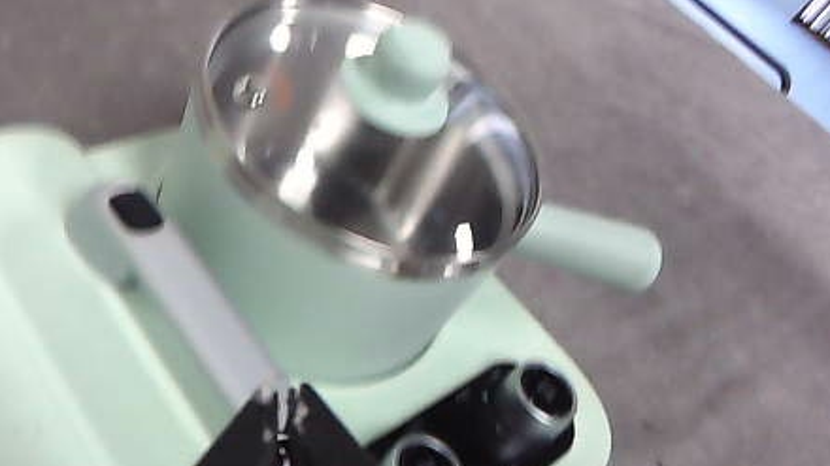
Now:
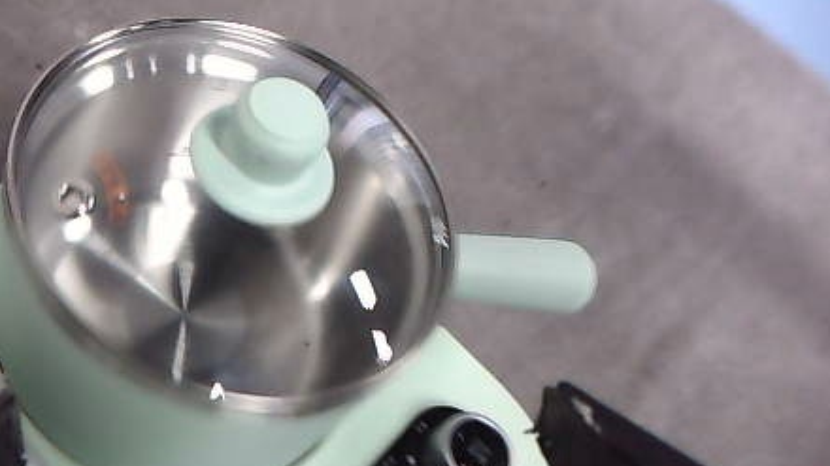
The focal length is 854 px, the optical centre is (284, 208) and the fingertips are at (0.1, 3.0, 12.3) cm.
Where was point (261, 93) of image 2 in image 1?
[402, 30]
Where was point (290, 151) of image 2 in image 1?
[420, 72]
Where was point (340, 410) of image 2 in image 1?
[435, 308]
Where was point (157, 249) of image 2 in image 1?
[307, 146]
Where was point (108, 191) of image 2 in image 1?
[275, 101]
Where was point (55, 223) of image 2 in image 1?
[234, 110]
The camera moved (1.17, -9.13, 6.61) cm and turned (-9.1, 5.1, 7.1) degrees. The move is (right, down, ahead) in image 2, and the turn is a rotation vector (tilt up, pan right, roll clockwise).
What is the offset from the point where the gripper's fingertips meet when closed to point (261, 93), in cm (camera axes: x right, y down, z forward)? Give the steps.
Same point in image 1: (402, 30)
Lens distortion: small
Corrected for the turn = (402, 30) rotated by (9.1, -5.1, -7.1) degrees = (297, -125)
Disparity in y = -125 - 93 = -218 px
Pixels from centre = -125 - 208 = -333 px
Depth = (focal length * move down - pixels from centre * move ahead) / disparity = (854 * (-9.13) - (-333) * 6.61) / (-218) = (-7797.02 - (-2201.13)) / (-218) = -5595.89 / (-218) = 25.7 cm
Right of the camera = (x - centre x) * depth / focal length = (261 - 284) * 25.7 / 854 = -0.7 cm
Down from the camera = (y - centre y) * depth / focal length = (93 - 208) * 25.7 / 854 = -3.5 cm
From the fingertips = (right, down, depth) - fingertips = (-0.7, -3.5, 25.7) - (0.1, 3.0, 12.3) = (-0.8, -6.5, 13.4) cm
Between the fingers? no
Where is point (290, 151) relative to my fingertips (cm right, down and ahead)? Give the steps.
Same point in image 1: (420, 72)
Lens distortion: small
Corrected for the turn = (420, 72) rotated by (9.1, -5.1, -7.1) degrees = (320, -81)
Disparity in y = -81 - 151 = -232 px
Pixels from centre = -81 - 208 = -289 px
Depth = (focal length * move down - pixels from centre * move ahead) / disparity = (854 * (-9.13) - (-289) * 6.61) / (-232) = (-7797.02 - (-1910.29)) / (-232) = -5886.73 / (-232) = 25.4 cm
Right of the camera = (x - centre x) * depth / focal length = (290 - 284) * 25.4 / 854 = 0.2 cm
Down from the camera = (y - centre y) * depth / focal length = (151 - 208) * 25.4 / 854 = -1.7 cm
From the fingertips = (right, down, depth) - fingertips = (0.2, -1.7, 25.4) - (0.1, 3.0, 12.3) = (0.1, -4.7, 13.1) cm
Between the fingers? no
